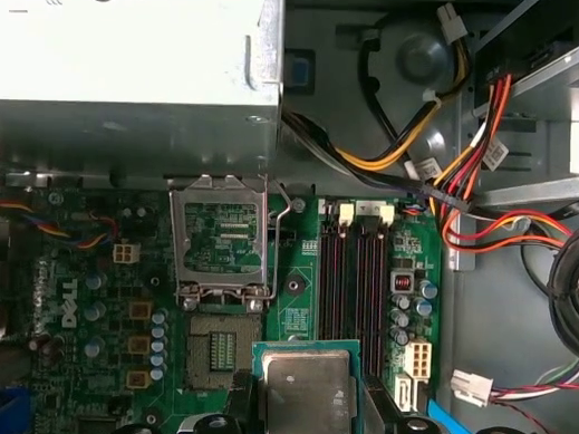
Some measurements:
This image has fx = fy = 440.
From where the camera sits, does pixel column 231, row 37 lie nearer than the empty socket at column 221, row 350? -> Yes
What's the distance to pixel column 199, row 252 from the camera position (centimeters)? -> Maybe 23.4 centimeters.
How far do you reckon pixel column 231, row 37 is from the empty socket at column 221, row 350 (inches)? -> roughly 7.0 inches
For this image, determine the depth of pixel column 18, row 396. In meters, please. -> 0.221 meters or so.
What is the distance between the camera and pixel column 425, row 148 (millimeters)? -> That's 255 millimeters.
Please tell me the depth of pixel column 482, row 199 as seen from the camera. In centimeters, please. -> Depth: 21.8 centimeters.
